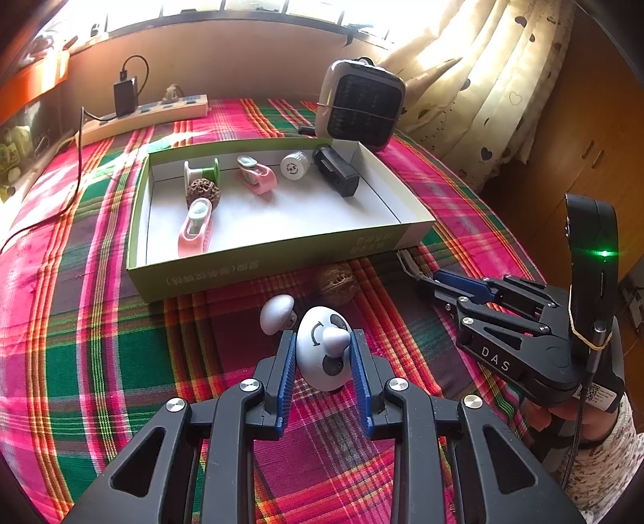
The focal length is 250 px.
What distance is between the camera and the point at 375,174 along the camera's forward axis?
0.856 feet

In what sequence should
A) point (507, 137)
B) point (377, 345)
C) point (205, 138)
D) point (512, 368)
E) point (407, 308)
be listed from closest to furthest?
point (512, 368) → point (377, 345) → point (407, 308) → point (205, 138) → point (507, 137)

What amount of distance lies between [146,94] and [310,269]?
560mm

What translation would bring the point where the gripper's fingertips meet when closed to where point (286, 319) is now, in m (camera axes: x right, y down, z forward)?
(-0.019, -0.010, 0.003)

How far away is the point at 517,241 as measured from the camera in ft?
1.088

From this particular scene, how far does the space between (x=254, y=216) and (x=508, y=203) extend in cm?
101.9

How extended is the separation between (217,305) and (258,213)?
9.3cm

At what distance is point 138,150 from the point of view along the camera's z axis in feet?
0.760

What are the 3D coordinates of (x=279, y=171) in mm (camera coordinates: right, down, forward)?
(-46, -109, 248)

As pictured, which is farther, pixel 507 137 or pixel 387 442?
pixel 507 137

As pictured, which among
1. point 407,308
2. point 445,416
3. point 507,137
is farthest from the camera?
point 507,137

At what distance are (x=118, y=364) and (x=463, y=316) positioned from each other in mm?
219

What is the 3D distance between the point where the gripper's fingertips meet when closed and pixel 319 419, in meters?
0.047

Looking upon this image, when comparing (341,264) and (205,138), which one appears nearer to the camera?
(341,264)

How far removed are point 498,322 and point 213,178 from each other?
0.780 ft

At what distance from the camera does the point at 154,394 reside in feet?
0.342

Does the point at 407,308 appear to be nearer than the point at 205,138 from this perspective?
Yes

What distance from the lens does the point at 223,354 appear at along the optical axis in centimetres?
13.1

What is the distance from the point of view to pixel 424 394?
7.0 centimetres

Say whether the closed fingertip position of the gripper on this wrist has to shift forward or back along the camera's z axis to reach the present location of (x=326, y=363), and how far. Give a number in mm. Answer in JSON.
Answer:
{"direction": "back", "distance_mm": 20}

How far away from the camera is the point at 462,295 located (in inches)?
6.28

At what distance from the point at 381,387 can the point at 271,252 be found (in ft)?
0.331

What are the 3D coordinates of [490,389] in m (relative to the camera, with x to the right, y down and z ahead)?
(0.140, 0.096, 0.154)

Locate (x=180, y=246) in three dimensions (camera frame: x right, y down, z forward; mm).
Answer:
(-92, -18, 141)

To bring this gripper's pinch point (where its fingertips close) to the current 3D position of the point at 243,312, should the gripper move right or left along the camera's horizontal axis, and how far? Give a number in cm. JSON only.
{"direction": "left", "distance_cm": 4.9}

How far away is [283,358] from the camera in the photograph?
3.73 inches

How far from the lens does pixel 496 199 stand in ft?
2.657
